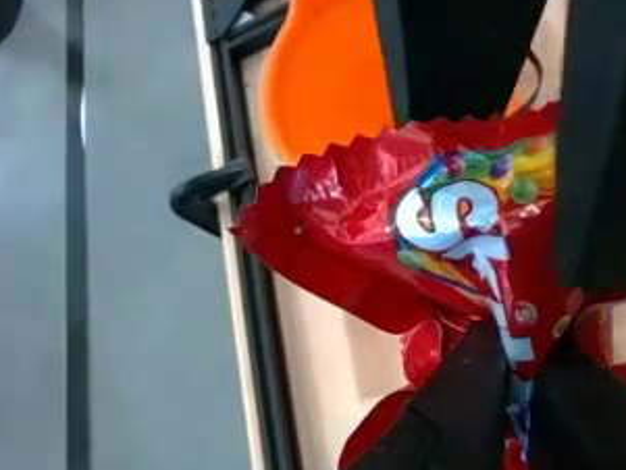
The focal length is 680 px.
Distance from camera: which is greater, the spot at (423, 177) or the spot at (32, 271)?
The spot at (32, 271), it's more distant.

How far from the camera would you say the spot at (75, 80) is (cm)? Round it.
Depth: 229 cm.

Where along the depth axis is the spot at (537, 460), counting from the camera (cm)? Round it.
Roughly 9 cm.

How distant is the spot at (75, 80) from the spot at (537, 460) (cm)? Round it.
My estimate is 239 cm.

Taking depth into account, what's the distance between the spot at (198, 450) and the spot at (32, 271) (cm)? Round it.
Looks like 82 cm.

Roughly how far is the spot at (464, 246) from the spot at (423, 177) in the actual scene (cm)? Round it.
My estimate is 1 cm.

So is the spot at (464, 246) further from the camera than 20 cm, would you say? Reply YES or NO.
NO

